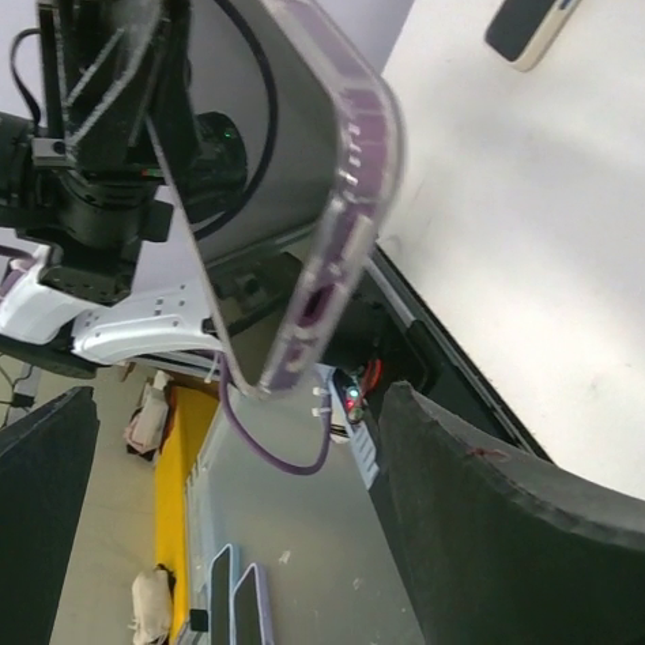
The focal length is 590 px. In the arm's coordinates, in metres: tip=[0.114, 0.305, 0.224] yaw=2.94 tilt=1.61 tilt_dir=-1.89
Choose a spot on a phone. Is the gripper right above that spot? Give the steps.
Phone: at (517, 25)
Where the gripper would land: right of the image
Error right in the image ≈ 0.052 m (measured parallel to the ground, though from here the point appears left of the landing spot)
Error up in the image ≈ 0.365 m
Image right, in the arm's axes = (cos(yaw), sin(yaw)) = (cos(2.94), sin(2.94)) = (-0.980, 0.200)
Image up, in the arm's axes = (-sin(yaw), cos(yaw)) = (-0.200, -0.980)
Move = error right · image right + error up · image up = 0.052 · (-0.980, 0.200) + 0.365 · (-0.200, -0.980) = (-0.124, -0.347) m
New position = tip + move = (0.114, 0.305) + (-0.124, -0.347) = (-0.010, -0.042) m
Distance to move = √((-0.124)² + (-0.347)²) = 0.368 m
Lined up (within 0.02 m)? 0.368 ≥ 0.02, so no
